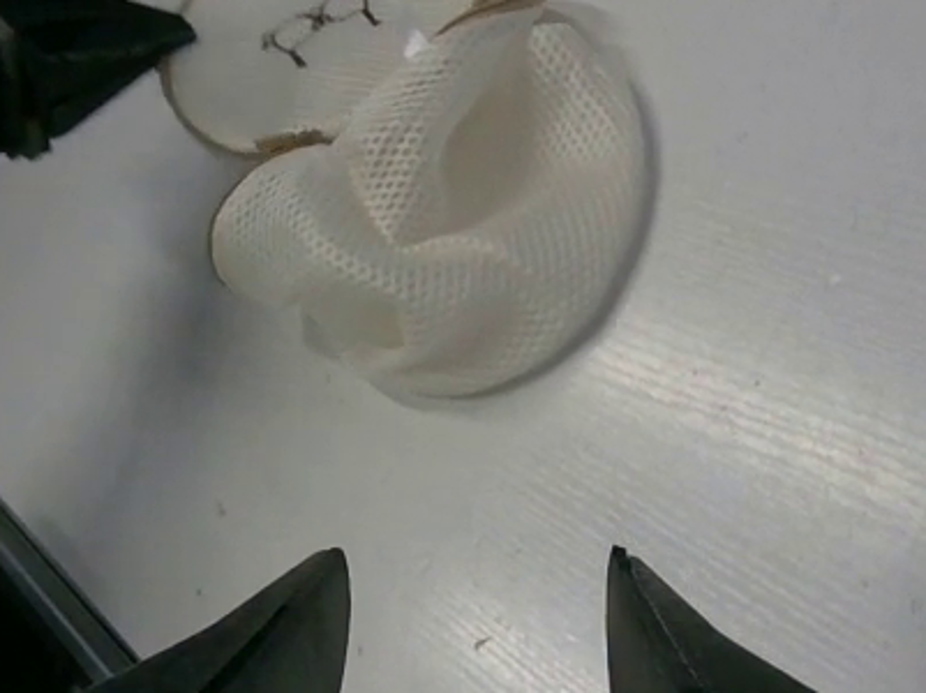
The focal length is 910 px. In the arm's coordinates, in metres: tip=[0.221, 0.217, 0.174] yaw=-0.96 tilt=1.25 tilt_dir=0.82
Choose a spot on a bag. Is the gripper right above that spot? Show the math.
Bag: at (444, 215)
Spot straight below the gripper: (782, 662)
Error right in the image ~ -0.098 m
Error up in the image ~ 0.167 m
Image right, in the arm's axes = (cos(yaw), sin(yaw)) = (cos(-0.96), sin(-0.96)) = (0.574, -0.819)
Image up, in the arm's axes = (-sin(yaw), cos(yaw)) = (0.819, 0.574)
Move = error right * image right + error up * image up = -0.098 * (0.574, -0.819) + 0.167 * (0.819, 0.574) = (0.081, 0.176) m
New position = tip + move = (0.221, 0.217) + (0.081, 0.176) = (0.302, 0.393) m
Length of the move = sqrt(0.081**2 + 0.176**2) = 0.194 m
Lined up (within 0.02 m)? 0.194 >= 0.02, so no
